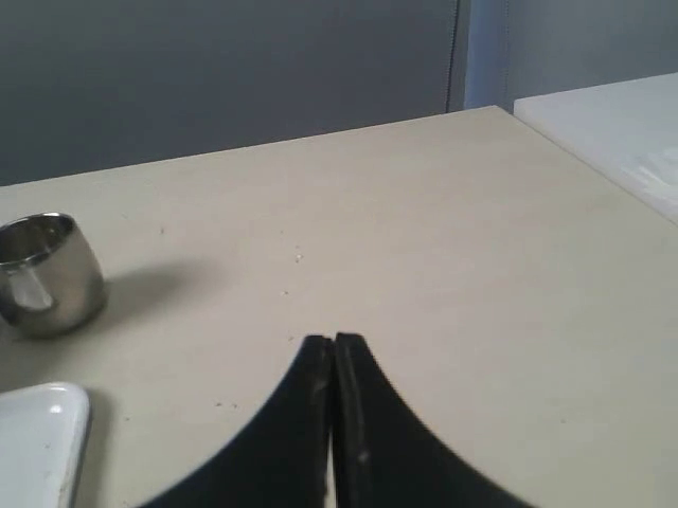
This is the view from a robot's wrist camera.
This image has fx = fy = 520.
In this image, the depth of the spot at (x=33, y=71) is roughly 74.7 centimetres.
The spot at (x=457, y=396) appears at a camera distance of 31.6 centimetres.
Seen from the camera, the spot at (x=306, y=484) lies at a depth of 6.3 centimetres.
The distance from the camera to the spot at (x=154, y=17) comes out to 76.1 centimetres.
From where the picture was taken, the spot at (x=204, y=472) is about 6.6 centimetres away.
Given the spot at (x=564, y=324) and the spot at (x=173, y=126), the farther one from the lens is the spot at (x=173, y=126).
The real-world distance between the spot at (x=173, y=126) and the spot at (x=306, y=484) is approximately 85.0 centimetres.
